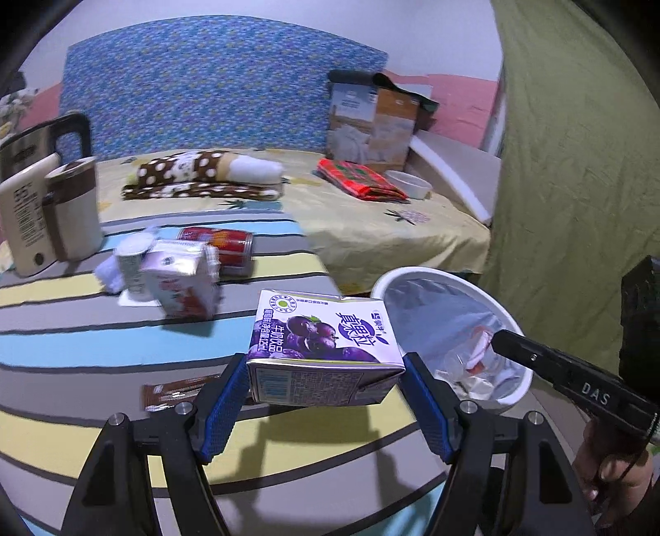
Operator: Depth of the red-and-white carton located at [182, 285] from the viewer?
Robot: Approximately 6.8 inches.
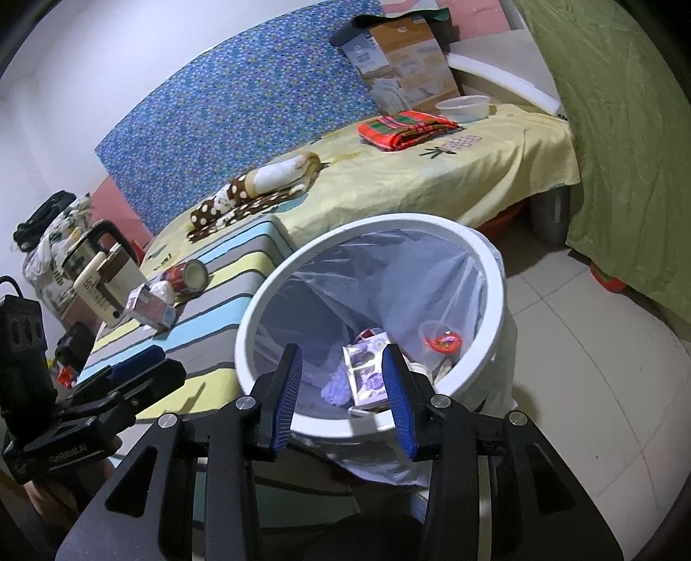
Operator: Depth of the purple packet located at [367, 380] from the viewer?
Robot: Approximately 9.8 inches.
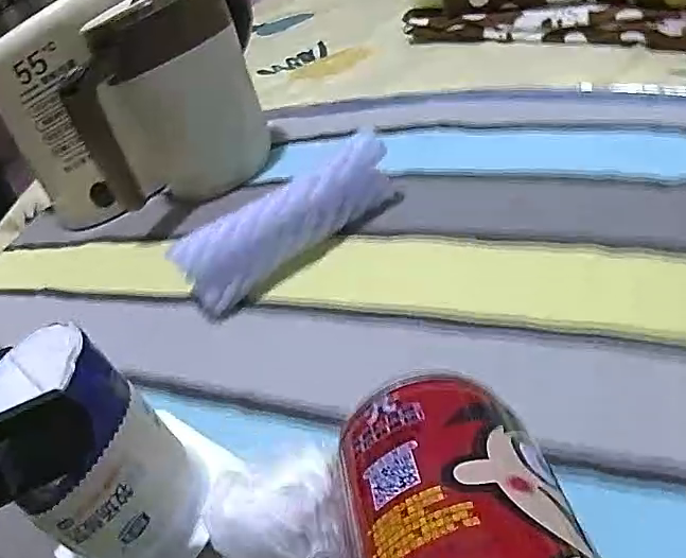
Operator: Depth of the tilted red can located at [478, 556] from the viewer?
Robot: Approximately 3.9 inches.
